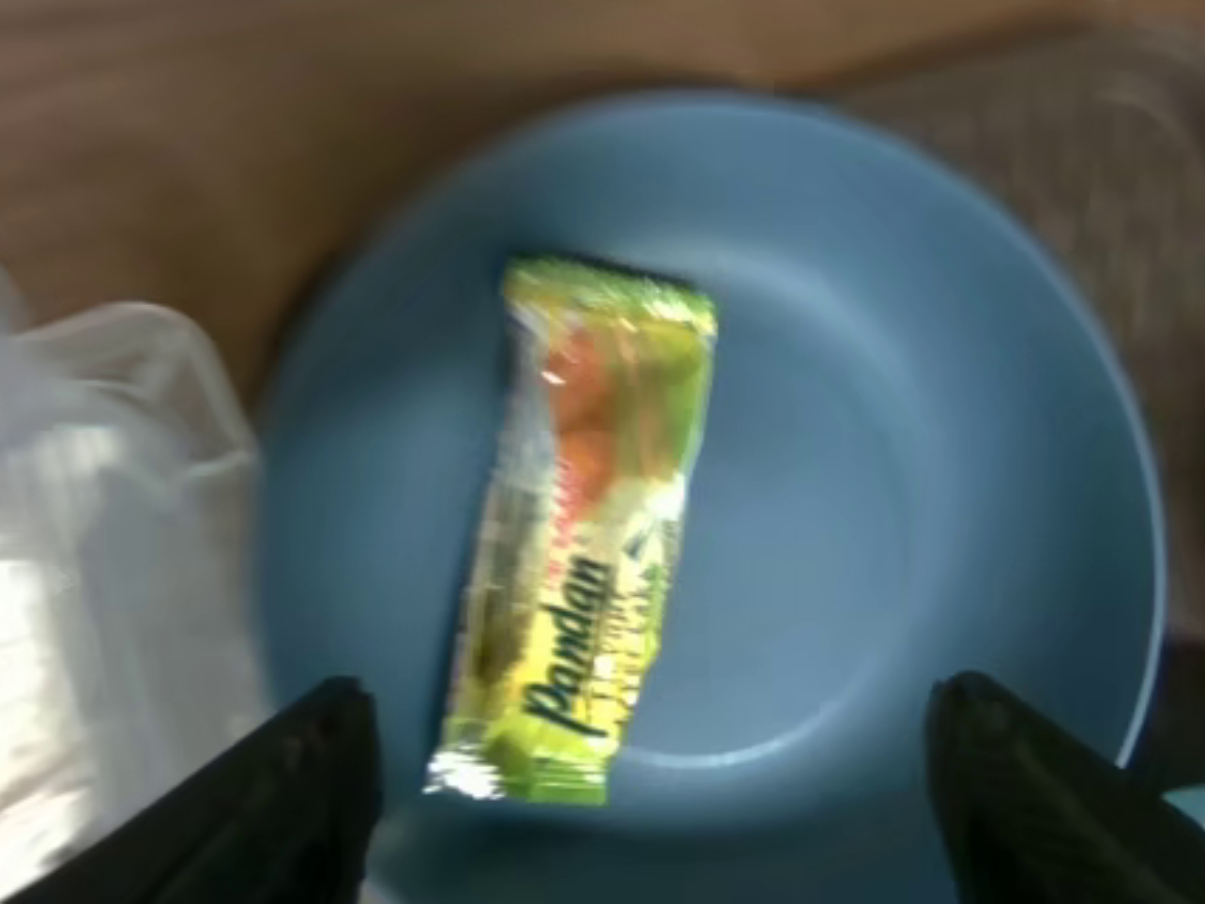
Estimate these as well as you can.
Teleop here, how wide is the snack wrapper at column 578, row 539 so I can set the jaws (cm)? about 4.9 cm
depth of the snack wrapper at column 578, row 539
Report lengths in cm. about 21.9 cm
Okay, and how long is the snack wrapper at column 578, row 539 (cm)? about 12.7 cm
